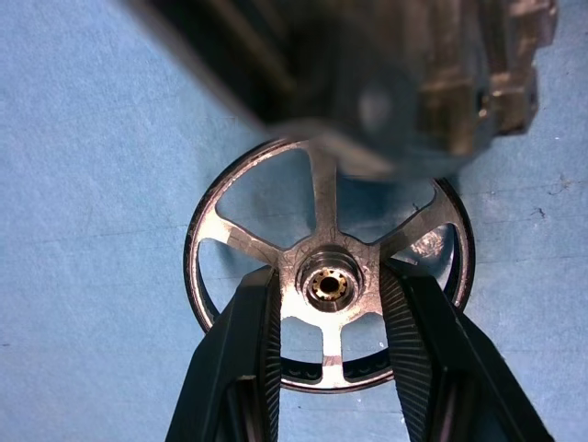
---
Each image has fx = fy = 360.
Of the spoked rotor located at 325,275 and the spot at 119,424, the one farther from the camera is the spot at 119,424.
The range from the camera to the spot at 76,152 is 148 millimetres.
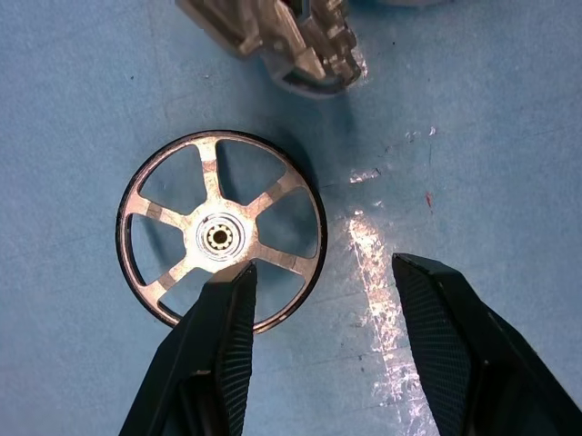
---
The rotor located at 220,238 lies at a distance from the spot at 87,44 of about 104 millimetres.
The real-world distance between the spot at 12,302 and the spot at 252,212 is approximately 157 millimetres.
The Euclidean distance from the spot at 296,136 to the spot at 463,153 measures 71 millimetres.
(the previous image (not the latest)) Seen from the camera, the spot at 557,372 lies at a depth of 144 millimetres.
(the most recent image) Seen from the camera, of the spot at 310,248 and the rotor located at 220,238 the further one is the spot at 310,248.
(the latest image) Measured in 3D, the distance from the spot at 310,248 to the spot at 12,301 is 172 millimetres.
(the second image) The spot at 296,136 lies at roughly 155 millimetres from the camera.
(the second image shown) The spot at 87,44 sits 154 millimetres from the camera.
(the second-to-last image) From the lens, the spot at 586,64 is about 92 millimetres away.
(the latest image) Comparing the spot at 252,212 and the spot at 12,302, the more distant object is the spot at 12,302.
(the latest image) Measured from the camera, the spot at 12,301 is 200 millimetres away.
